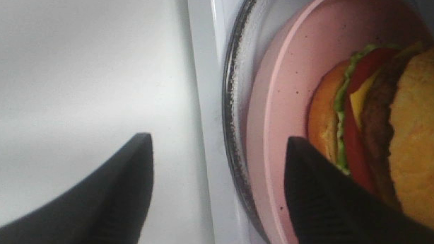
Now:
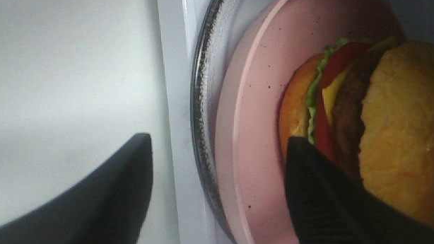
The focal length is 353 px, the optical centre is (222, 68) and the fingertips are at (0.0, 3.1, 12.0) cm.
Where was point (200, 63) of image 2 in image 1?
[230, 70]
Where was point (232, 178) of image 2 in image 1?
[264, 178]
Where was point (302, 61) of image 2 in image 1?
[329, 67]
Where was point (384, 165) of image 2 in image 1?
[414, 168]
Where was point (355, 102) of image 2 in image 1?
[384, 107]
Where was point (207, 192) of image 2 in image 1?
[240, 192]
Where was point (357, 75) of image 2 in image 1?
[384, 80]
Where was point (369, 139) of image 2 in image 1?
[398, 143]
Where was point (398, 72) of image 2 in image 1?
[426, 77]
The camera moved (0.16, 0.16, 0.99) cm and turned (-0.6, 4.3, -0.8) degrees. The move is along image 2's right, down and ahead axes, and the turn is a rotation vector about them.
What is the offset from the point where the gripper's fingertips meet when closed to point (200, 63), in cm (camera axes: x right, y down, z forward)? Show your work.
In image 1: (230, 70)
Lens distortion: small
With the camera's turn undone = (230, 70) rotated by (0.6, -4.3, 0.8) degrees = (203, 66)
Disparity in x = 203 - 200 = 3 px, too small to triangulate
Estimated depth ≈ 19.2 cm
Right of the camera = (x - centre x) · depth / focal length = (200 - 222) · 19.2 / 353 = -1.2 cm
Down from the camera = (y - centre y) · depth / focal length = (63 - 68) · 19.2 / 353 = -0.3 cm
From the fingertips = (right, down, depth) - fingertips = (-1.2, -0.3, 19.2) - (0.0, 3.1, 12.0) = (-1.2, -3.4, 7.2) cm
Would the fingertips close on that exact spot? no
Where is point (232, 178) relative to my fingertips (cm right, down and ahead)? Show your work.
In image 1: (264, 178)
Lens distortion: small
With the camera's turn undone = (264, 178) rotated by (0.6, -4.3, 0.8) degrees = (236, 174)
Disparity in x = 236 - 232 = 4 px, too small to triangulate
Estimated depth ≈ 16.3 cm
Right of the camera = (x - centre x) · depth / focal length = (232 - 222) · 16.3 / 353 = 0.5 cm
Down from the camera = (y - centre y) · depth / focal length = (178 - 68) · 16.3 / 353 = 5.1 cm
From the fingertips = (right, down, depth) - fingertips = (0.5, 5.1, 16.3) - (0.0, 3.1, 12.0) = (0.5, 2.0, 4.3) cm
Would the fingertips close on that exact spot? no
